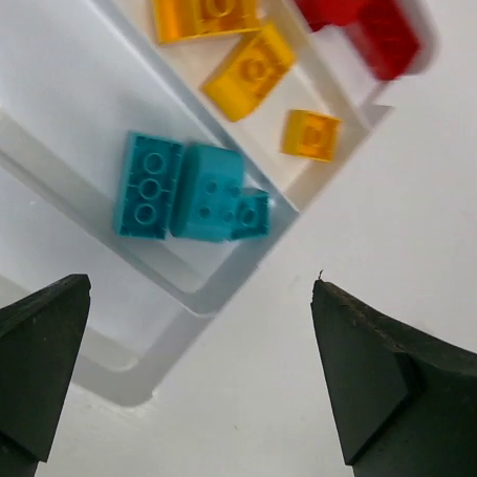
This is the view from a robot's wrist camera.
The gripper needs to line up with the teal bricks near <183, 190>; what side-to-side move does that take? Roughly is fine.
left by 14 millimeters
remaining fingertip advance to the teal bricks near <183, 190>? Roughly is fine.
107 millimeters
